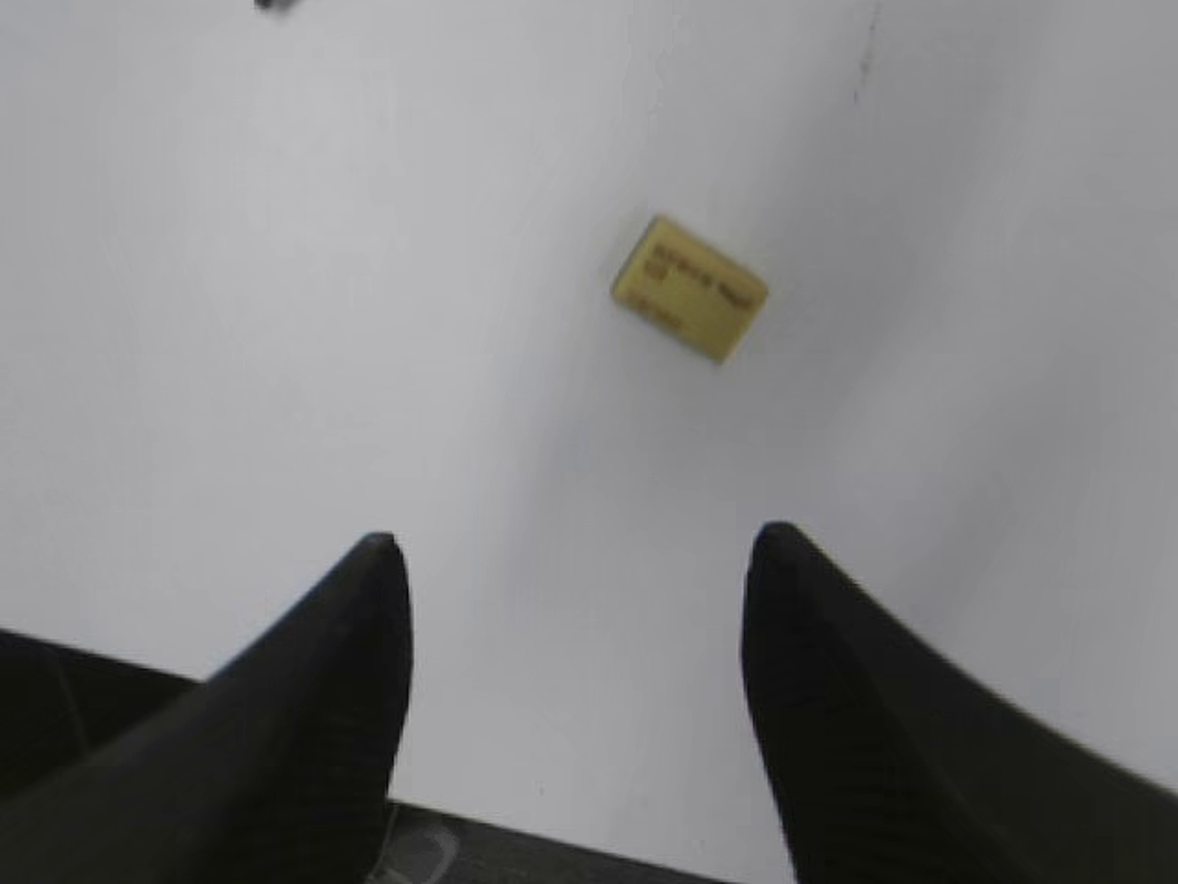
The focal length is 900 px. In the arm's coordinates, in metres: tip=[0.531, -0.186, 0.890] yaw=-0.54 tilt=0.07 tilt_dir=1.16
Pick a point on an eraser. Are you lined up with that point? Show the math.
Eraser: pixel (689, 288)
Spot straight below the gripper: (579, 350)
Error right in the picture ≈ 0.026 m
Error up in the picture ≈ 0.018 m
Picture right, in the arm's axes = (cos(yaw), sin(yaw)) = (cos(-0.54), sin(-0.54)) = (0.858, -0.514)
Picture up, in the arm's axes = (-sin(yaw), cos(yaw)) = (0.514, 0.858)
Move = error right * picture right + error up * picture up = 0.026 * (0.858, -0.514) + 0.018 * (0.514, 0.858) = (0.032, 0.002) m
New position = tip + move = (0.531, -0.186) + (0.032, 0.002) = (0.563, -0.184) m
Distance to move = sqrt(0.032^2 + 0.002^2) = 0.032 m
Lined up (within 0.02 m)? 0.032 >= 0.02, so no
